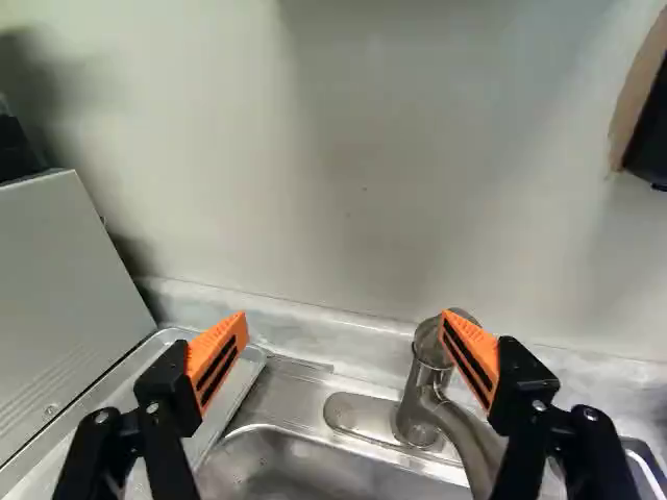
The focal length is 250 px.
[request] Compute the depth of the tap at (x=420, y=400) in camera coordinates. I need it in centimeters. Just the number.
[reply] 26.6
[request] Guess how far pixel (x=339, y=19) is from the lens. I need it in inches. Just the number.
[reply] 8.8
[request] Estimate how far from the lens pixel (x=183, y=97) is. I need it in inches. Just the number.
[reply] 11.7
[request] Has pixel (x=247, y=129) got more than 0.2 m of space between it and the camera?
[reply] Yes
